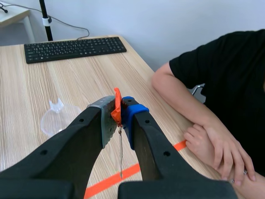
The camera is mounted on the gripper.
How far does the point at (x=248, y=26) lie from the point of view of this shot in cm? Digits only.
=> 69.2
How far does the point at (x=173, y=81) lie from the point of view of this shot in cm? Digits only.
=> 55.1
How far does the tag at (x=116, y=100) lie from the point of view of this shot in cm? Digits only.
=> 12.2
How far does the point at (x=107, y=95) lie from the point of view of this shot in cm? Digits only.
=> 56.9
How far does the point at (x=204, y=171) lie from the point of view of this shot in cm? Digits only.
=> 43.7
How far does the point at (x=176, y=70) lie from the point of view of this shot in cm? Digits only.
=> 54.9
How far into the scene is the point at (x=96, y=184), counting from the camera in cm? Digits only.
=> 37.4
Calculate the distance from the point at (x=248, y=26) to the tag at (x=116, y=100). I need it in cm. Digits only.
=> 82.3
